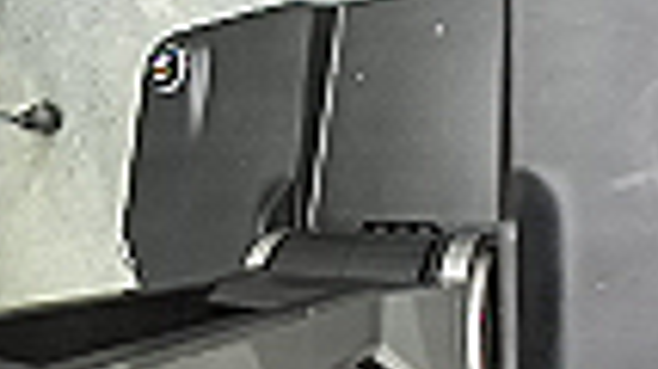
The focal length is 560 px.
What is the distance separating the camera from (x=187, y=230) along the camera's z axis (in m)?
0.577

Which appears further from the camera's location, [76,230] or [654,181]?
[76,230]

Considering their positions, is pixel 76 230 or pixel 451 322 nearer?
pixel 451 322

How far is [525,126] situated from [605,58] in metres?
0.073

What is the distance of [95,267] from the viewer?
1068 millimetres

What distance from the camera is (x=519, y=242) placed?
0.395 m

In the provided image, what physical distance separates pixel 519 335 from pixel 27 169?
3.740 feet

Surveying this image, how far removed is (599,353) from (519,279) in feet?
0.234

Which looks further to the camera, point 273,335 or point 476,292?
point 476,292

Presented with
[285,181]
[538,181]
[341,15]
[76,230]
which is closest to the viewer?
[538,181]

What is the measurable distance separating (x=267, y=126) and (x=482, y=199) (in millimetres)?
221

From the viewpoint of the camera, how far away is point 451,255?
1.197ft

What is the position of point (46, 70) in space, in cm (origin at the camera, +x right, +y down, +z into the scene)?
(-61.2, -24.7, 118.0)

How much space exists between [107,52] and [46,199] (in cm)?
34.2

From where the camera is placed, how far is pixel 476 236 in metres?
0.385

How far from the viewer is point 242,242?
0.539m

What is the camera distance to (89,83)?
43.70 inches

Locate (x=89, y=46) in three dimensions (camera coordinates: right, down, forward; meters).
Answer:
(-0.490, -0.283, 1.116)

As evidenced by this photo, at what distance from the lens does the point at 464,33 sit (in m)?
0.514

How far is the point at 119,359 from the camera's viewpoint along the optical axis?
17.2 cm

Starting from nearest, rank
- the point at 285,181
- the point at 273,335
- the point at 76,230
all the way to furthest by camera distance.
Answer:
1. the point at 273,335
2. the point at 285,181
3. the point at 76,230

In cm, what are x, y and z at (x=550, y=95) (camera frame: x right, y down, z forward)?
(16.7, -6.7, 42.3)

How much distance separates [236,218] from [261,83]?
14.1 centimetres
